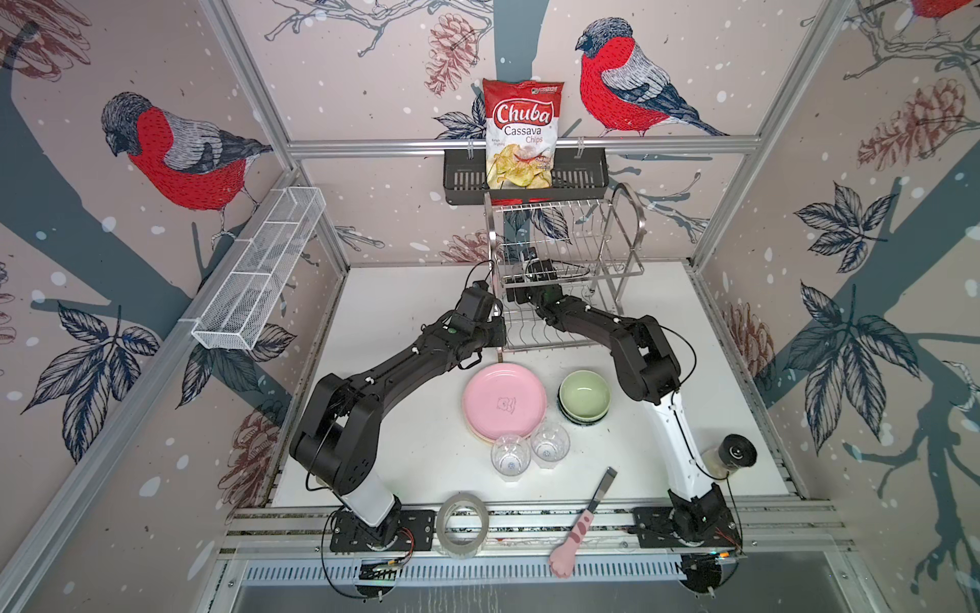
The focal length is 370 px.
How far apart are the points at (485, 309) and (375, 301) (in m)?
0.58
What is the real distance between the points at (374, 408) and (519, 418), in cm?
48.7
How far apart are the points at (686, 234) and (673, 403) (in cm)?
75.0
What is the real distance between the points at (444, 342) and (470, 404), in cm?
33.7
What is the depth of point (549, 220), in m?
1.17
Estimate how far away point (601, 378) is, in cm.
85.9
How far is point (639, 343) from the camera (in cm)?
68.1
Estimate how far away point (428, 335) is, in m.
0.63
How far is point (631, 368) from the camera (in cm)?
62.7
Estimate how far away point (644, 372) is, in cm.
62.5
